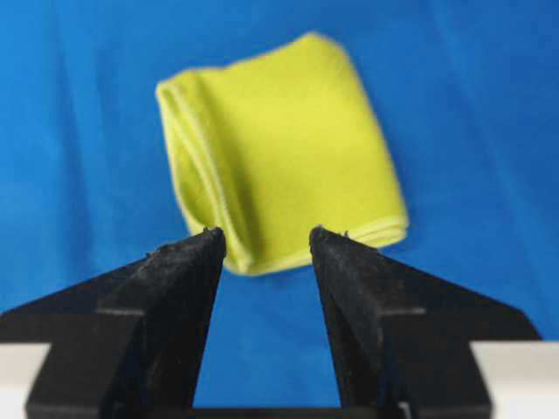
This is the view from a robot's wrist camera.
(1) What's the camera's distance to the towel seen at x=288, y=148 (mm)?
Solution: 381 mm.
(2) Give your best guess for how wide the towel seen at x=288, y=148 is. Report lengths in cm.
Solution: 14.5 cm.
